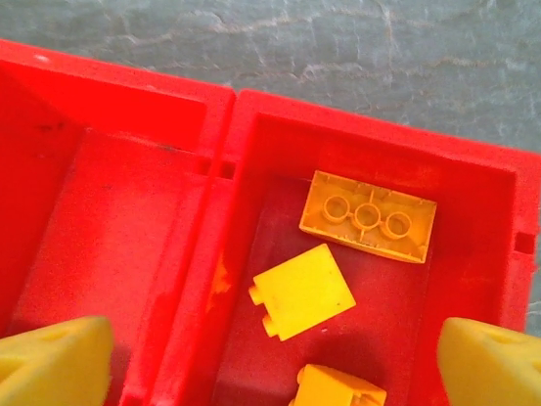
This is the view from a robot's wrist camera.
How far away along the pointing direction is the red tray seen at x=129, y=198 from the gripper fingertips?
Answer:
Along the gripper's pointing direction, the red tray seen at x=129, y=198 lies ahead of the fingertips by 5.2 in.
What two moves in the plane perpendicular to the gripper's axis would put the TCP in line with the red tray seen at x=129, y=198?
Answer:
The alignment correction needed for the red tray seen at x=129, y=198 in the tool frame is 3.4 in to the left and 1.1 in down.
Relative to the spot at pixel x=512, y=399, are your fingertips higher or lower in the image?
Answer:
The fingertips are higher in the image.
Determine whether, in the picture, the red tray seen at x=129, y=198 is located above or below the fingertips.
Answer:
The red tray seen at x=129, y=198 appears above the fingertips in the picture.
